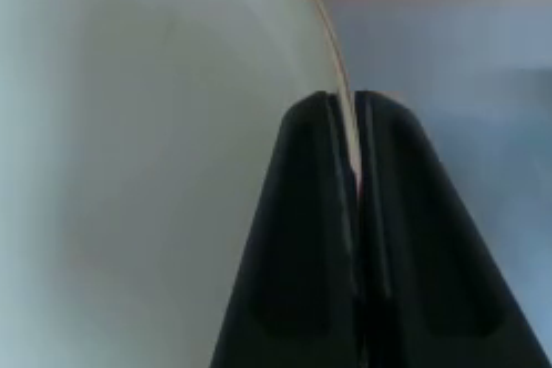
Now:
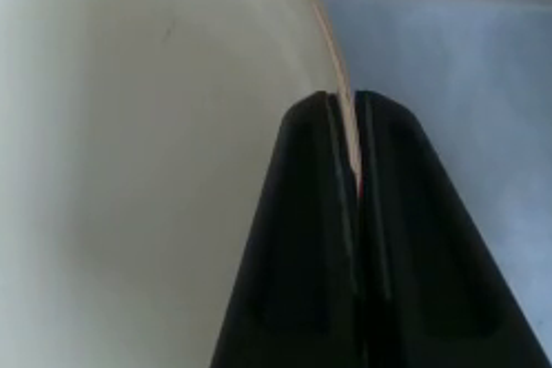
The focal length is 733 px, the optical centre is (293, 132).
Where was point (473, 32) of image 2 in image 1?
[496, 130]
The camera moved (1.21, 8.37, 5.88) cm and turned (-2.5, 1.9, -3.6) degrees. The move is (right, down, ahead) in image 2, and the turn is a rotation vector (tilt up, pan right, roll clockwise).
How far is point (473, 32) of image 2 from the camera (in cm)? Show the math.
In image 1: (496, 130)
Lens distortion: small
With the camera's turn undone = (496, 130) rotated by (2.5, -1.9, 3.6) degrees = (471, 110)
Shift in y = 110 - 32 = 78 px
Pixels from centre = 110 - 132 = -22 px
Depth = (focal length · move down - pixels from centre · move ahead) / shift = (733 · 8.37 - (-22) · 5.88) / 78 = (6135.21 - (-129.36)) / 78 = 6264.57 / 78 = 80.3 cm
